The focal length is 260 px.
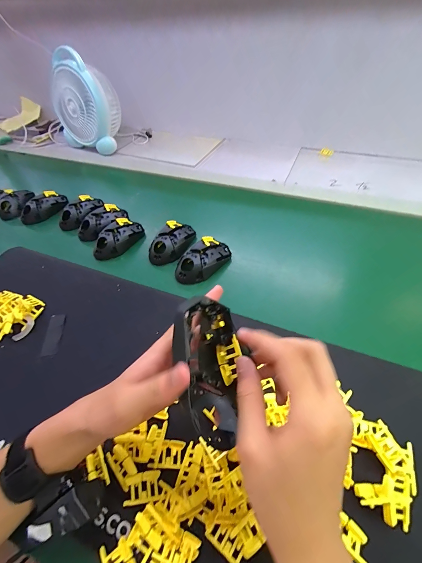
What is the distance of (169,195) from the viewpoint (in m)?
0.66

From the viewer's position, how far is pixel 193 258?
0.46 m

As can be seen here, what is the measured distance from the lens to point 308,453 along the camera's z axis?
0.515 ft

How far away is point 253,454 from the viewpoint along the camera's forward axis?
0.17m

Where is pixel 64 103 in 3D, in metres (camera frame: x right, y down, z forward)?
(-0.430, -0.520, 0.754)

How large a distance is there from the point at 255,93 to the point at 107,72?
1.779 ft

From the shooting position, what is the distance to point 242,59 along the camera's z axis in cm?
82.8

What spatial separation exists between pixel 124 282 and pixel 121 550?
346 mm

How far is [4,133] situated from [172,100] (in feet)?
2.06

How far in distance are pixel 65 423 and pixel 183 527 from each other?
0.506ft

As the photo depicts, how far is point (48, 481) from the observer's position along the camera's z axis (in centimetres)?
23.6

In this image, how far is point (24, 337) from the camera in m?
0.41

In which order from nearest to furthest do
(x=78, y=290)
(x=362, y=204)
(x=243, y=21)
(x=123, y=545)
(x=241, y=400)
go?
(x=241, y=400) → (x=123, y=545) → (x=78, y=290) → (x=362, y=204) → (x=243, y=21)

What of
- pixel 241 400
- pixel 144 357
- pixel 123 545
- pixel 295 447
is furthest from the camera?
pixel 123 545

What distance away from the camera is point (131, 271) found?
1.669ft

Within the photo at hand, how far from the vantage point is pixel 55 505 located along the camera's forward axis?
229mm

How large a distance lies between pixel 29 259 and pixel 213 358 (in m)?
0.47

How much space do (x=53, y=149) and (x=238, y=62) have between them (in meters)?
0.70

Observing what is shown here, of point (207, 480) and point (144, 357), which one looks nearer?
point (144, 357)

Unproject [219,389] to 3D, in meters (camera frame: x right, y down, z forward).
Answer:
(0.007, 0.098, 0.235)

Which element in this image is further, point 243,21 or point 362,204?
point 243,21

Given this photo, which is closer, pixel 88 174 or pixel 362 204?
pixel 362 204

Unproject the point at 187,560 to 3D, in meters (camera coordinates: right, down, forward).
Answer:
(-0.021, 0.253, 0.234)
